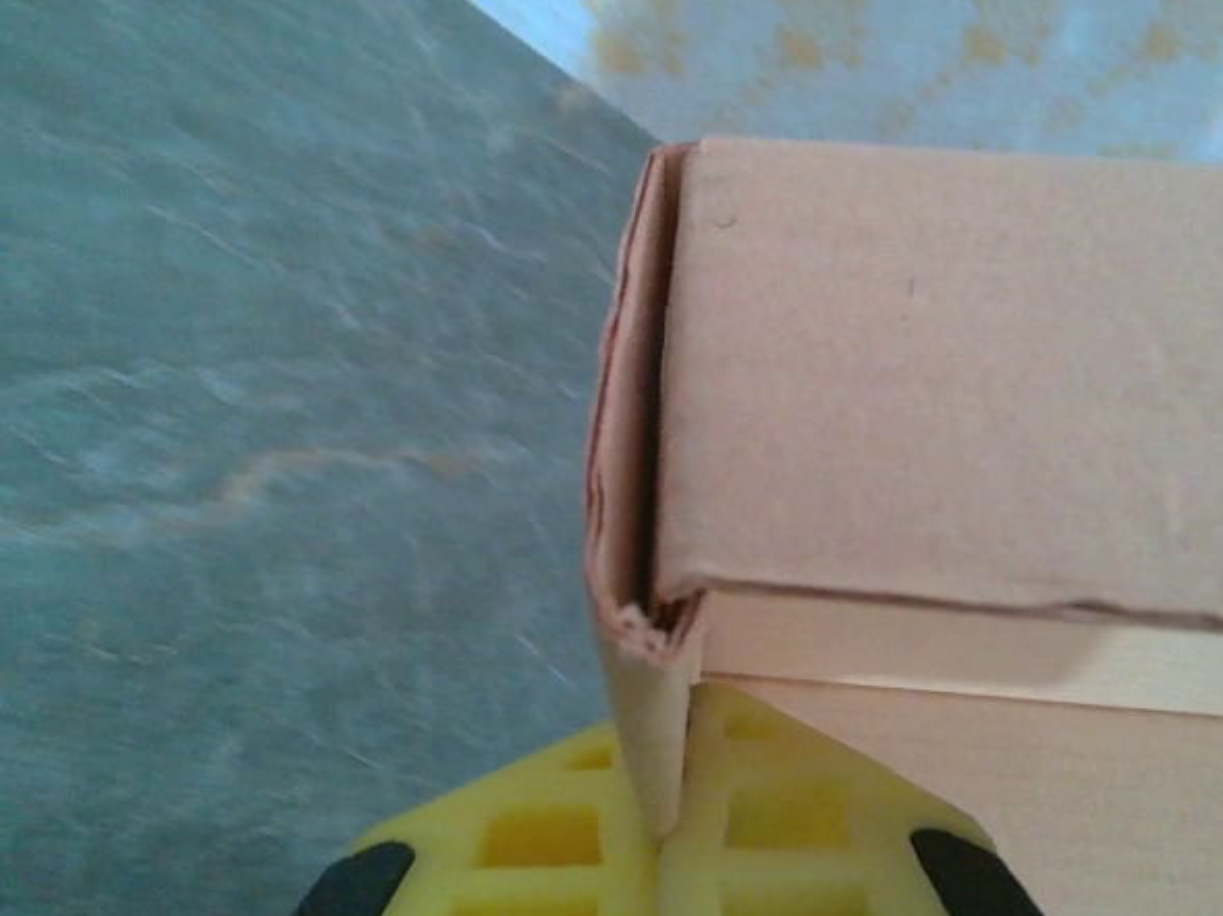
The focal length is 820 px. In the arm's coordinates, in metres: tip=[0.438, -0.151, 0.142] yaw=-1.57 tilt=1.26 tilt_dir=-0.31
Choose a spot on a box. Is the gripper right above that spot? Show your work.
Box: pixel (997, 356)
Where the gripper would land: (248, 895)
Offset right in the picture: about -0.022 m (measured in the arm's xy plane; from this camera angle, the point appears right of the landing spot)
Offset up in the picture: about 0.006 m
Picture right, in the arm's axes = (cos(yaw), sin(yaw)) = (cos(-1.57), sin(-1.57)) = (0.001, -1.000)
Picture up, in the arm's axes = (-sin(yaw), cos(yaw)) = (1.000, 0.001)
Move = offset right * picture right + offset up * picture up = -0.022 * (0.001, -1.000) + 0.006 * (1.000, 0.001) = (0.006, 0.022) m
New position = tip + move = (0.438, -0.151) + (0.006, 0.022) = (0.444, -0.129) m
Distance to move = sqrt(0.006^2 + 0.022^2) = 0.023 m
Lined up (within 0.02 m)? 0.023 >= 0.02, so no
